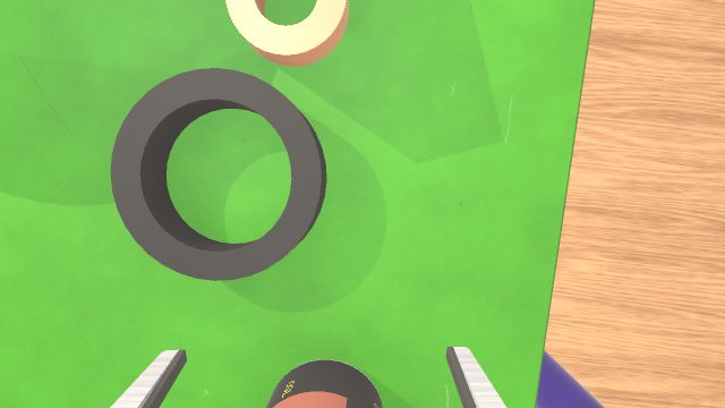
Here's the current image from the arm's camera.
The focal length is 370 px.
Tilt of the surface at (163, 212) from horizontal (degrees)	90
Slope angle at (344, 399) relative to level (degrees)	90
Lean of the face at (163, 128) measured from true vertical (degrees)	1
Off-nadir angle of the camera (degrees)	4
